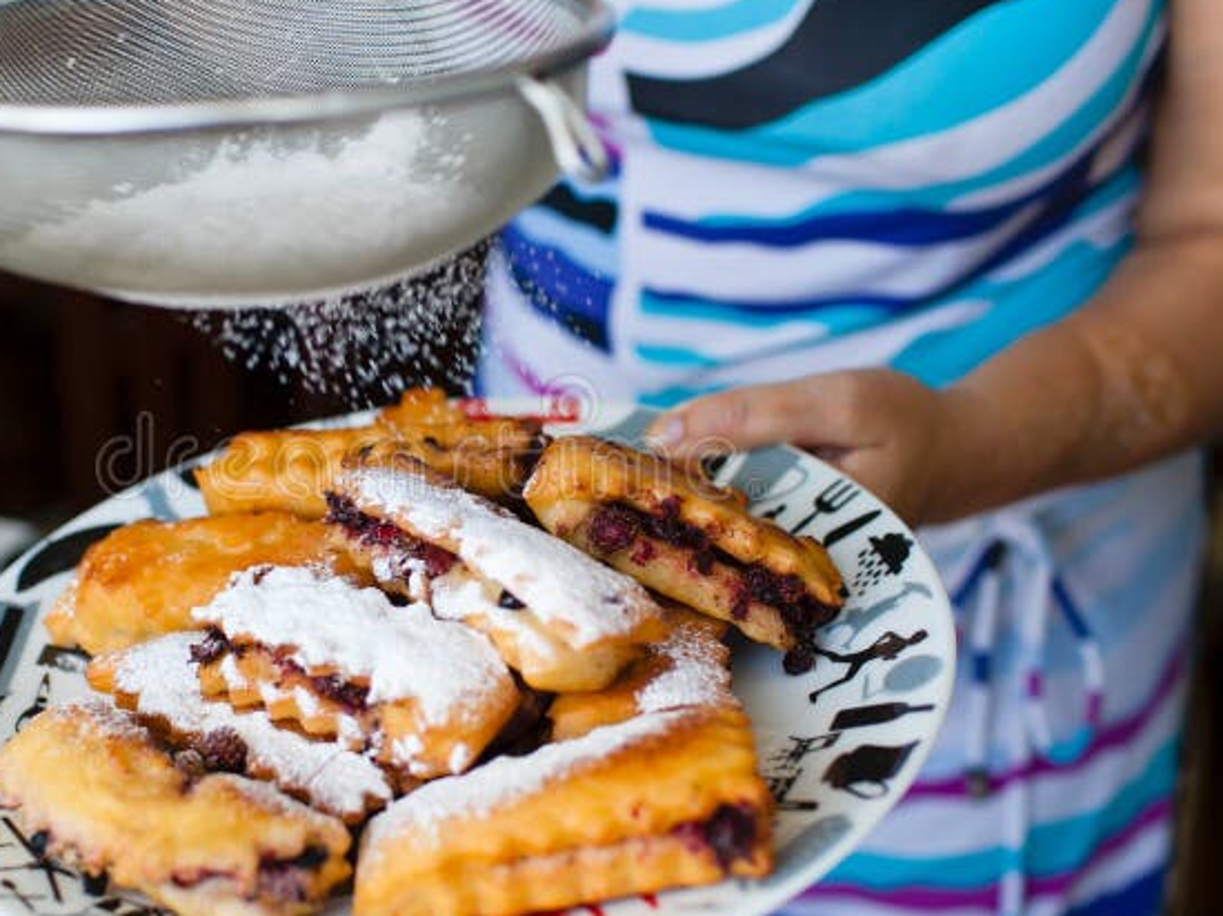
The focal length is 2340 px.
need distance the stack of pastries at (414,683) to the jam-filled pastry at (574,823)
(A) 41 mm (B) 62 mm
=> B
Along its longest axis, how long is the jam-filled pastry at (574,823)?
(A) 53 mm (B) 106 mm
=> B
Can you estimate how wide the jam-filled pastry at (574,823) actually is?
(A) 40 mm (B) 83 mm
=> A
